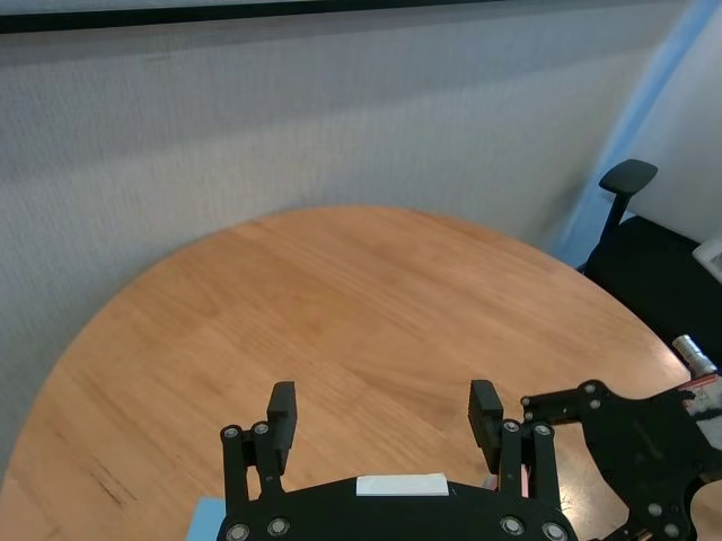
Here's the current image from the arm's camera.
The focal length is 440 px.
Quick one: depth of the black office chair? 109.8 cm.
